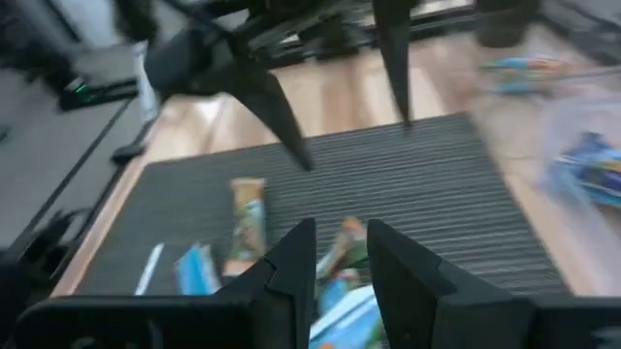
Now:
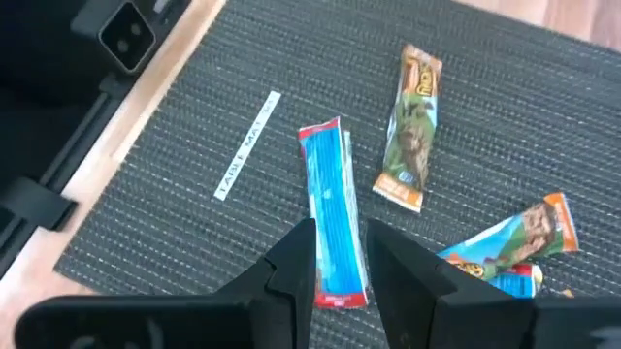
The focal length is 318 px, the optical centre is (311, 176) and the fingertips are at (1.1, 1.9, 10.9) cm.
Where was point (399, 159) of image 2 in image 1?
[238, 246]
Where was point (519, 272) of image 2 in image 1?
[336, 279]
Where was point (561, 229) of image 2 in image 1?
[361, 238]
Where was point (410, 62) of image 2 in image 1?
[235, 188]
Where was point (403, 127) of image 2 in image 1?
[240, 227]
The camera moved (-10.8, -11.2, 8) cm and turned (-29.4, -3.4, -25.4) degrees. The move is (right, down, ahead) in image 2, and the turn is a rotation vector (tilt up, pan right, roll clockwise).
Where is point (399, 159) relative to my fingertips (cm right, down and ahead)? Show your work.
Match in image 1: (238, 246)
Lens distortion: small
Corrected for the turn = (238, 246) rotated by (29.4, 3.4, 25.4) degrees = (268, 48)
Parallax in x = 268 - 399 = -131 px
Pixels from centre = 268 - 311 = -43 px
Depth = (focal length × move right - pixels from centre × move ahead) / parallax = (318 × (-10.8) - (-43) × 8) / (-131) = (-3434.4 - (-344)) / (-131) = -3090.4 / (-131) = 23.6 cm
Right of the camera = (x - centre x) × depth / focal length = (399 - 311) × 23.6 / 318 = 6.5 cm
Down from the camera = (y - centre y) × depth / focal length = (159 - 176) × 23.6 / 318 = -1.3 cm
Offset = (right, down, depth) - fingertips = (6.5, -1.3, 23.6) - (1.1, 1.9, 10.9) = (5.4, -3.2, 12.7) cm
Would closing now pinch that exact spot? no
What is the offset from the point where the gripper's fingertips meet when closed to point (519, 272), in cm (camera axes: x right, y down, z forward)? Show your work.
Match in image 1: (336, 279)
Lens distortion: small
Corrected for the turn = (336, 279) rotated by (29.4, 3.4, 25.4) degrees = (344, 122)
Parallax in x = 344 - 519 = -175 px
Pixels from centre = 344 - 311 = 33 px
Depth = (focal length × move right - pixels from centre × move ahead) / parallax = (318 × (-10.8) - 33 × 8) / (-175) = (-3434.4 - 264) / (-175) = -3698.4 / (-175) = 21.1 cm
Right of the camera ≈ 14.0 cm
Down from the camera ≈ 6.5 cm
Offset = (right, down, depth) - fingertips = (14.0, 6.5, 21.1) - (1.1, 1.9, 10.9) = (12.9, 4.6, 10.2) cm
Would closing now pinch that exact spot? no
